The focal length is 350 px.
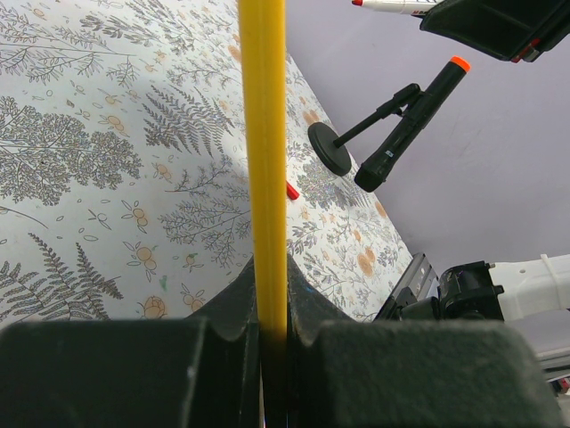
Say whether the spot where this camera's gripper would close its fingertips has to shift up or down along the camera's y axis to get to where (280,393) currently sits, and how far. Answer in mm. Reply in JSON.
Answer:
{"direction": "down", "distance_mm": 27}

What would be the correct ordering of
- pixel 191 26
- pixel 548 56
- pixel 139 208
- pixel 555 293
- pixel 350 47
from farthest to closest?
pixel 350 47, pixel 548 56, pixel 191 26, pixel 555 293, pixel 139 208

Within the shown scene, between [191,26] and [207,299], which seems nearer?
[207,299]

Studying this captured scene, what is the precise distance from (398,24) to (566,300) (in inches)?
23.22

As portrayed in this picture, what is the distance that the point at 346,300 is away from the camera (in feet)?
1.522

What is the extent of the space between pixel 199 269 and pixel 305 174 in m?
0.295

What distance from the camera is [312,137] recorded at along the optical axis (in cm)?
63.5

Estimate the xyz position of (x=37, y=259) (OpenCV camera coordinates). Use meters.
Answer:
(-0.151, 0.026, 0.216)

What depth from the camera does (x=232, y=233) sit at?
361mm

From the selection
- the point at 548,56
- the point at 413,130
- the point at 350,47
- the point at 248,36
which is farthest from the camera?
the point at 350,47

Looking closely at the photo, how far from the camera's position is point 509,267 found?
17.74 inches

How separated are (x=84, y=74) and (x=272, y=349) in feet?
1.096

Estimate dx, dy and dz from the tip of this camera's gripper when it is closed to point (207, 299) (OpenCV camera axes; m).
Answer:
(-0.058, 0.052, 0.149)

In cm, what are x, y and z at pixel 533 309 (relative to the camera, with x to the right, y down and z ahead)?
(31.7, 11.5, 42.9)

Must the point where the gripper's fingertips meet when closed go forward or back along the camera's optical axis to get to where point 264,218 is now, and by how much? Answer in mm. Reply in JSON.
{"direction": "back", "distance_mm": 84}

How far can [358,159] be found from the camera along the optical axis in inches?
31.49

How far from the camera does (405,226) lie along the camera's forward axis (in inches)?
31.02

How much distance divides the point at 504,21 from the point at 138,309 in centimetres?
32.5

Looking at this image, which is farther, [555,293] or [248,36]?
[555,293]

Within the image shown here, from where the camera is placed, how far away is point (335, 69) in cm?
79.9

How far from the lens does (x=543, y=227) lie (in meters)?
0.660

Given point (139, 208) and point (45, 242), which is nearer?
point (45, 242)

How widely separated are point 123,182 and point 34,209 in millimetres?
74

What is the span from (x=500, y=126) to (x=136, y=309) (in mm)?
712

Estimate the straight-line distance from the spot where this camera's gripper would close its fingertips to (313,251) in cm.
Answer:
31.8

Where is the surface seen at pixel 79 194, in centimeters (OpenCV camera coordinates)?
(-14.7, -1.7, 25.7)

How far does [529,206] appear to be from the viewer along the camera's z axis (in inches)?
26.13
